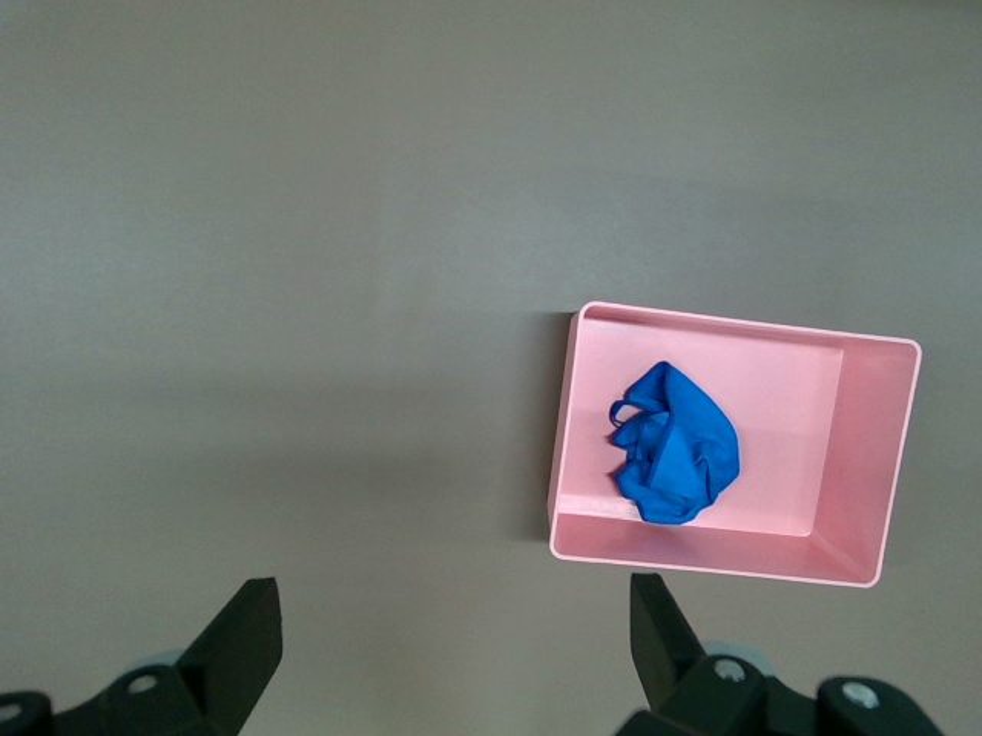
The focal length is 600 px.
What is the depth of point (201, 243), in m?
0.613
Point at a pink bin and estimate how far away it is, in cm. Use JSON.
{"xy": [817, 399], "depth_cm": 64.7}
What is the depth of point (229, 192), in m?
0.608
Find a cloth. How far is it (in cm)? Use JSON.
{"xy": [680, 443], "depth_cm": 59.9}
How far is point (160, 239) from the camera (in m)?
0.611
